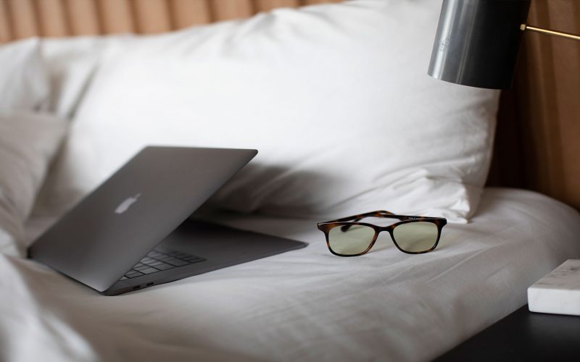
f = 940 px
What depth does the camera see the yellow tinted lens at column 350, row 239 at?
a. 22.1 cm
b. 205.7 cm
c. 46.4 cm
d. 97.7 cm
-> d
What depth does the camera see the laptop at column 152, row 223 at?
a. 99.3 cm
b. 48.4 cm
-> a
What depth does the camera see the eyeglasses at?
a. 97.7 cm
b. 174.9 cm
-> a
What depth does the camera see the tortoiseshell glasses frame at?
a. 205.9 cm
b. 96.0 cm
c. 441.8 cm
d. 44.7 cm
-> b
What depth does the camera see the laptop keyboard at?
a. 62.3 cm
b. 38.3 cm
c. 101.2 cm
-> c
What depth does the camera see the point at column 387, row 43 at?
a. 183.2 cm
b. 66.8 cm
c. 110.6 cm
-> c
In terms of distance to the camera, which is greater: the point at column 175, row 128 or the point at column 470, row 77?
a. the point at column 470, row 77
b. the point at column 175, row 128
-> b
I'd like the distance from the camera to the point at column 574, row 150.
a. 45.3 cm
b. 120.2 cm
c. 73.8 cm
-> b
